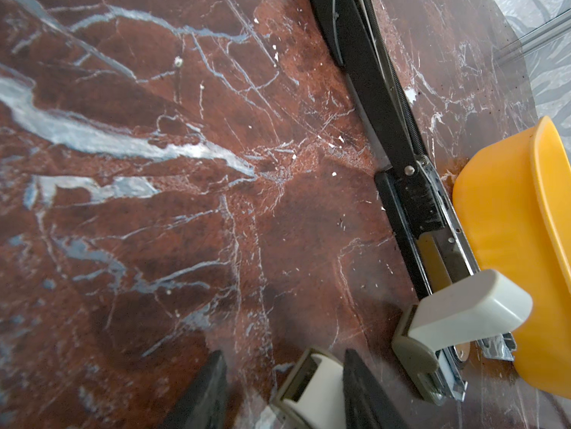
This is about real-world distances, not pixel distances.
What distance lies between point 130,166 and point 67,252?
34 millimetres

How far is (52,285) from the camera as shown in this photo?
0.254 ft

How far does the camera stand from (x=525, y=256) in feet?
0.657

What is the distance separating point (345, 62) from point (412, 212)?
105mm

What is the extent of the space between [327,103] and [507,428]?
30.9 cm

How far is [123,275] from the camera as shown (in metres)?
0.088

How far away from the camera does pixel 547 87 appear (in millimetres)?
640

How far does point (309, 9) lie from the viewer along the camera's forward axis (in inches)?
6.90

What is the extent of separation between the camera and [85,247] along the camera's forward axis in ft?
0.274

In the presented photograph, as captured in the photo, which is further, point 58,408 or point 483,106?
point 483,106

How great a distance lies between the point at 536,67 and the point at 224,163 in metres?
0.919

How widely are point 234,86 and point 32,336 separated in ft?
0.387

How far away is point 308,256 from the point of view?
0.446 feet

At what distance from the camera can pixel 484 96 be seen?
377 mm

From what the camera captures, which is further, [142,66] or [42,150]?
[142,66]

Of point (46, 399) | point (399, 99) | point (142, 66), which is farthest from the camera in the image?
point (399, 99)

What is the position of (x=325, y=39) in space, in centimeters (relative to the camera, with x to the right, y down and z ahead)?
(2.8, -11.3, 18.0)

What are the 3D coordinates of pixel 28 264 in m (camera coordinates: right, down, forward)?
(-0.076, 0.014, 0.075)

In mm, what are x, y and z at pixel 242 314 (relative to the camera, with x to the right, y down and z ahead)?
(-19, 40, 109)

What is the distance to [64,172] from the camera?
8.4 cm

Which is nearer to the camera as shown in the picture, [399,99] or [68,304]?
[68,304]

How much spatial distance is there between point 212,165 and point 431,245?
0.152 m

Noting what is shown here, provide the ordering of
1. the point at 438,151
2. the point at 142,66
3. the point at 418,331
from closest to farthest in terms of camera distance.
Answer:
1. the point at 142,66
2. the point at 418,331
3. the point at 438,151
